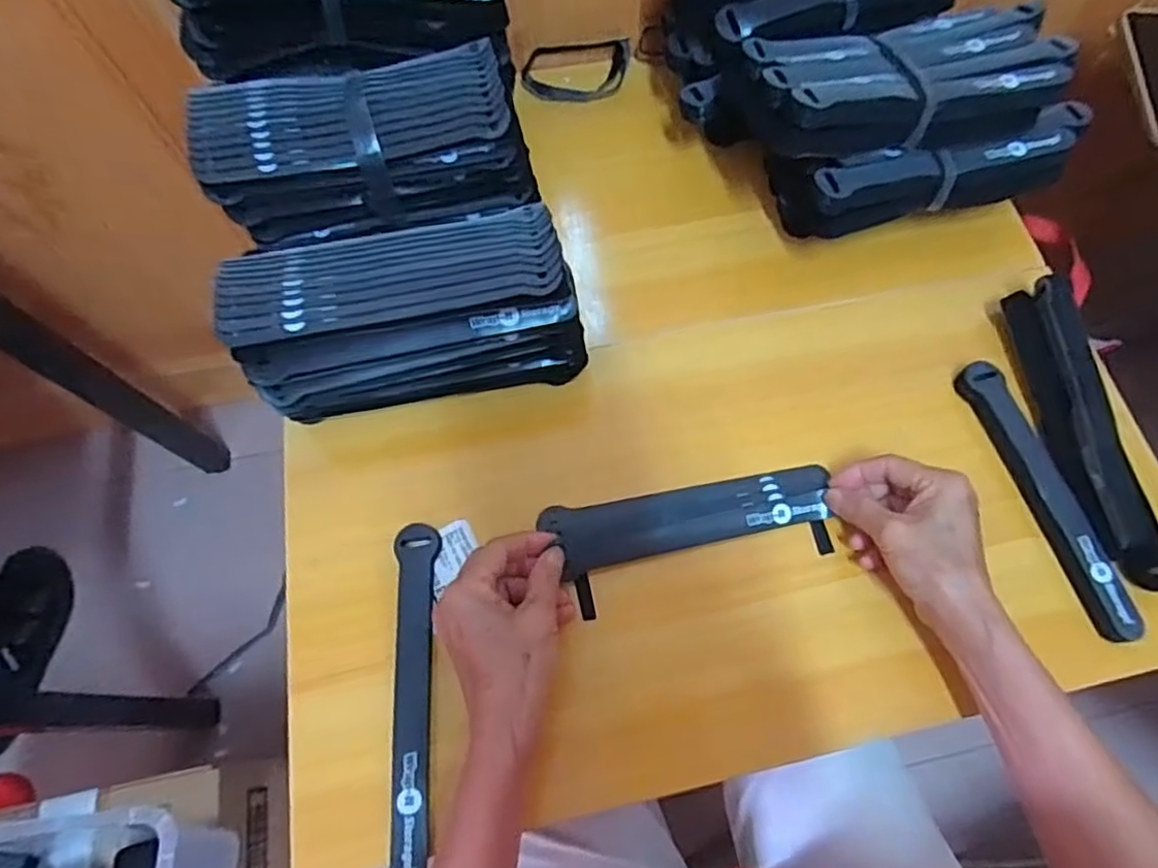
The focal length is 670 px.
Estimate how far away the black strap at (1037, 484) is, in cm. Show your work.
Opposite edges: (969, 363), (1131, 641)
Physical span ≈ 21.6 cm
Span in the image = √((1131 - 969)² + (641 - 363)²) = 322 px
Distance = focal length × physical span / span in the image = 670 × 21.6 / 322 = 44.9 cm
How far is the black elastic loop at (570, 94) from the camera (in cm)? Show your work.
Opposite edges: (519, 75), (629, 64)
Physical span ≈ 10.0 cm
Span in the image = √((629 - 519)² + (75 - 64)²) = 111 px
Distance = focal length × physical span / span in the image = 670 × 10.0 / 111 = 60.4 cm
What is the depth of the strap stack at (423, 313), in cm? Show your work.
Opposite edges: (217, 337), (571, 274)
Physical span ≈ 23.9 cm
Span in the image = √((571 - 217)² + (337 - 274)²) = 360 px
Distance = focal length × physical span / span in the image = 670 × 23.9 / 360 = 44.5 cm
